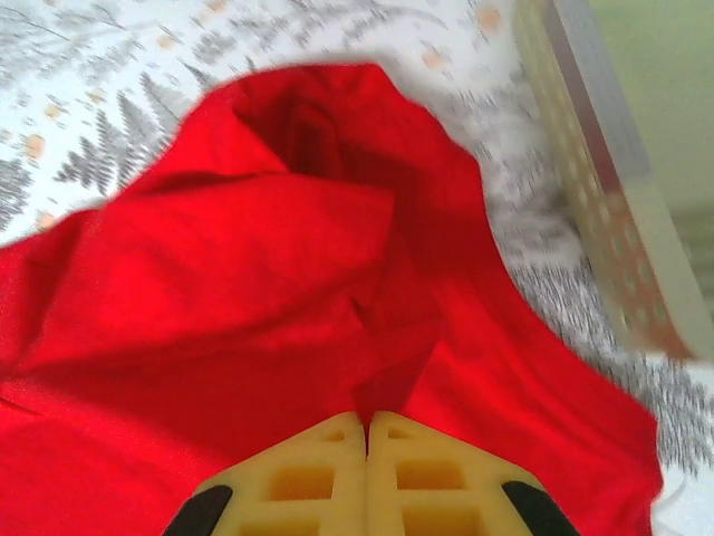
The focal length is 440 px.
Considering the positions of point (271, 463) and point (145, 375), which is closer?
point (271, 463)

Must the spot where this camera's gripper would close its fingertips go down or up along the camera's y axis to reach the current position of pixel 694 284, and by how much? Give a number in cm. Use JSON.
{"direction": "up", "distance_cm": 3.1}

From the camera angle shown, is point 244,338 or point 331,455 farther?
point 244,338

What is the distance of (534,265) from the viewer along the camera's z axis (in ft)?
0.715

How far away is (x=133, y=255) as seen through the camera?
198 millimetres

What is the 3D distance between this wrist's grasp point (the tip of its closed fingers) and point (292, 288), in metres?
0.116

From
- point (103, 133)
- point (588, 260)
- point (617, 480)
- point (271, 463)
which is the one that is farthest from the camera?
point (103, 133)

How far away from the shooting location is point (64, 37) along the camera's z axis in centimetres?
30.3

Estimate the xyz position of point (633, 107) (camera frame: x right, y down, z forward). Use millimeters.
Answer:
(143, -84, 226)

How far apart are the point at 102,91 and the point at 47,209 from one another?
0.086 meters

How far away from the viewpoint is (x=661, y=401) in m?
0.195

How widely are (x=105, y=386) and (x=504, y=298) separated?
18.9 cm

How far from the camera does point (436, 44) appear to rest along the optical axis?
0.842 ft

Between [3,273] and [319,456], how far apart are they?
246mm

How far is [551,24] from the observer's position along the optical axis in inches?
6.43

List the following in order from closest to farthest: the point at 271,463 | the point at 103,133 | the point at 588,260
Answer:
1. the point at 271,463
2. the point at 588,260
3. the point at 103,133

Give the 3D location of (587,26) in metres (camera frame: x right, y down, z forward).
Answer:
(0.080, -0.085, 0.152)

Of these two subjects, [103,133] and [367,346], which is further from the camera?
[103,133]

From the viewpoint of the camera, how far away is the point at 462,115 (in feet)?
0.799

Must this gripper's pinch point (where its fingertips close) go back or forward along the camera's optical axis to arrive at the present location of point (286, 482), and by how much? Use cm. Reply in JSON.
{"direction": "back", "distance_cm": 2.2}

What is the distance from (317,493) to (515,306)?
0.520 ft

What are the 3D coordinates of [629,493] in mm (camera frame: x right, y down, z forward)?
(113, 94, 181)

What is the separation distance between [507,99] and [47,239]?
0.265 m

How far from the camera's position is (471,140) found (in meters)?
0.239

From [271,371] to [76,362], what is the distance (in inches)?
3.50

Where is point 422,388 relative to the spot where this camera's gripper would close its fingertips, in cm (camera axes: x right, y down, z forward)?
(2.8, 2.1, 11.0)

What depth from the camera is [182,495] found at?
203mm
